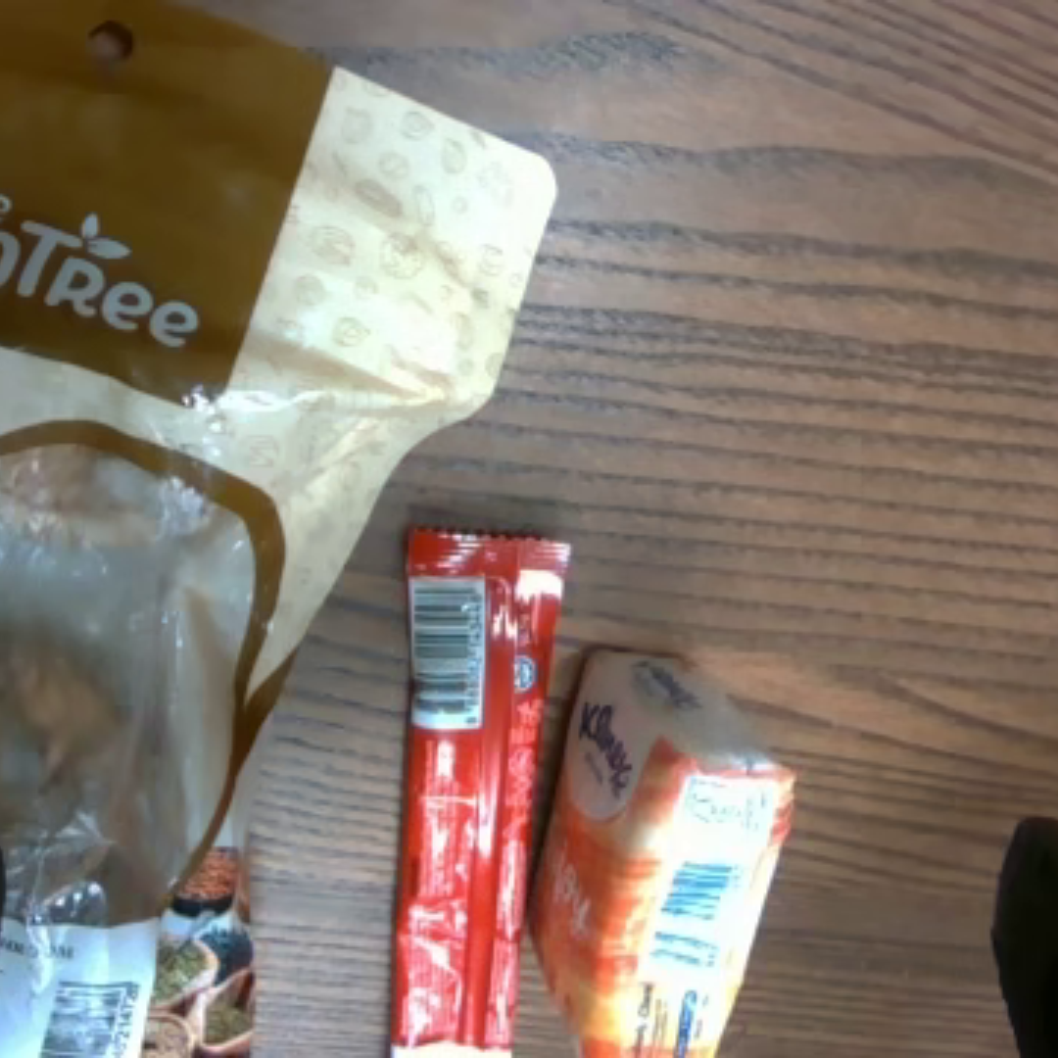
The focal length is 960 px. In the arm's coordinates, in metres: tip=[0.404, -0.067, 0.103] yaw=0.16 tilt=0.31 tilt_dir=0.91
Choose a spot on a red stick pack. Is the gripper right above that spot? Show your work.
Red stick pack: at (480, 577)
Spot straight below the gripper: (361, 568)
Error right in the picture ≈ 0.023 m
Error up in the picture ≈ -0.001 m
Picture right, in the arm's axes = (cos(yaw), sin(yaw)) = (cos(0.16), sin(0.16)) = (0.987, 0.159)
Picture up, in the arm's axes = (-sin(yaw), cos(yaw)) = (-0.159, 0.987)
Move = error right × picture right + error up × picture up = 0.023 × (0.987, 0.159) + (-0.001) × (-0.159, 0.987) = (0.023, 0.003) m
Target = tip + move = (0.404, -0.067) + (0.023, 0.003) = (0.427, -0.064) m
Distance to move = √(0.023² + 0.003²) = 0.023 m
Lined up (within 0.02 m)? 0.023 ≥ 0.02, so no
